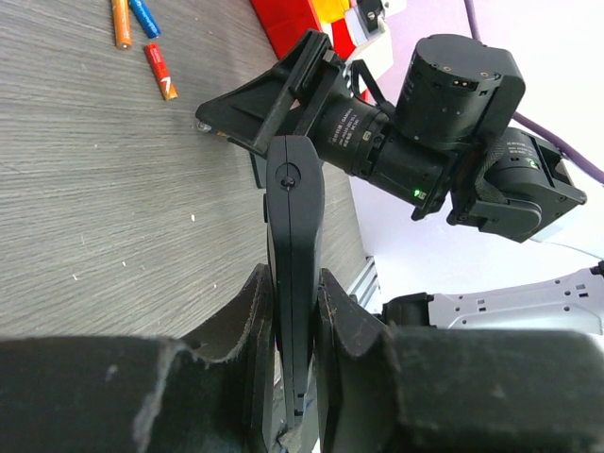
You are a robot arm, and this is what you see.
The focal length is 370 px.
Measure how far the spot at pixel <102, 115> and the spot at pixel <104, 14> are from each other. In meters, please. Just the number.
Answer: 0.077
Distance of the spot at pixel <261, 89> from the lens? In meters, please. Just the number.
Answer: 0.296
What is the depth value of the spot at pixel <407, 316>? In meters, please. Just the number.
Answer: 0.502
what's the real distance the spot at pixel <261, 89> to the spot at pixel <269, 24>
In meters, please. Just the number.
Answer: 0.250
Which is the more distant of the spot at pixel <269, 24> and the spot at pixel <366, 73>?
Answer: spot at pixel <269, 24>
Along the viewing direction, how far away is the spot at pixel <248, 31>? In meters, please. Just the number.
Answer: 0.458
Where along the depth axis is the spot at pixel <104, 14>, counting from the camera? In meters, please. Just the number.
Answer: 0.257
Where along the depth axis is the spot at pixel <102, 115>, counting from the camera? In meters, please. Just the number.
Answer: 0.243
